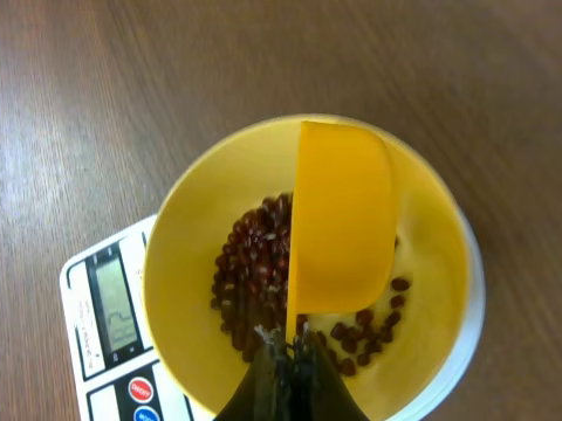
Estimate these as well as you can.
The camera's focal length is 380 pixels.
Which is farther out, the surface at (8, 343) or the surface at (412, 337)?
The surface at (8, 343)
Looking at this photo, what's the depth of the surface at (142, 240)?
224 mm
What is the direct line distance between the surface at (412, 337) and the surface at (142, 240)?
156 mm
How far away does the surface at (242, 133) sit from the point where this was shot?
161 mm
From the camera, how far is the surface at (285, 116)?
265 mm
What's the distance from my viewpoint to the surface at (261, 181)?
178 mm
